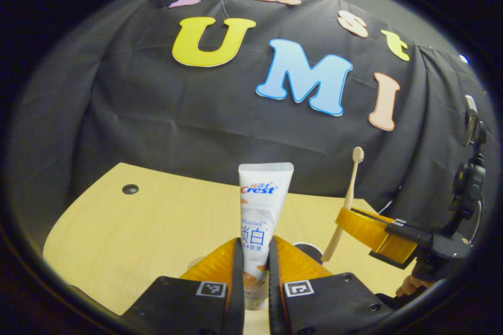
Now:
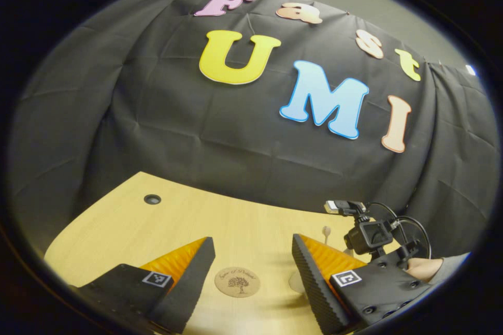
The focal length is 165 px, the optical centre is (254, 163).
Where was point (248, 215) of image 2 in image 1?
[227, 199]
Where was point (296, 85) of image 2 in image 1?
[272, 63]
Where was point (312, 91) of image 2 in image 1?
[290, 68]
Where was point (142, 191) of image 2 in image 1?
[121, 182]
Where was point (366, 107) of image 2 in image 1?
[350, 83]
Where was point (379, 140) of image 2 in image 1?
[366, 117]
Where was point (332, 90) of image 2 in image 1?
[312, 66]
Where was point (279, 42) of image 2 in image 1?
[254, 23]
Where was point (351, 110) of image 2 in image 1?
[334, 86]
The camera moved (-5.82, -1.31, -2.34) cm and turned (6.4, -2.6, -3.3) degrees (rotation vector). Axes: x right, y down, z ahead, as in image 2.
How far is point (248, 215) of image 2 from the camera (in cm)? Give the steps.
In image 1: (227, 199)
Lens distortion: too large to triangulate
Depth by eye ~ 57.0 cm
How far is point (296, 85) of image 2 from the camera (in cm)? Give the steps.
In image 1: (272, 63)
Lens distortion: too large to triangulate
Depth by eye ~ 66.0 cm
